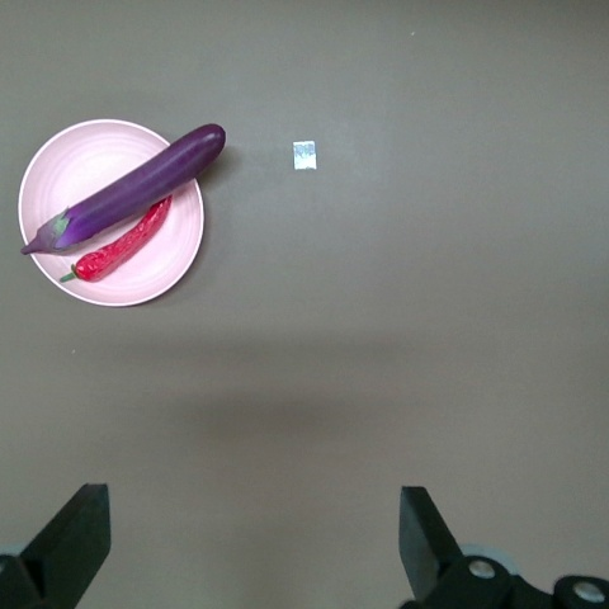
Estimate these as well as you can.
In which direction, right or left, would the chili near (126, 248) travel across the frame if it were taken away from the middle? left
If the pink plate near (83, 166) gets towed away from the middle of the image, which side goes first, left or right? left
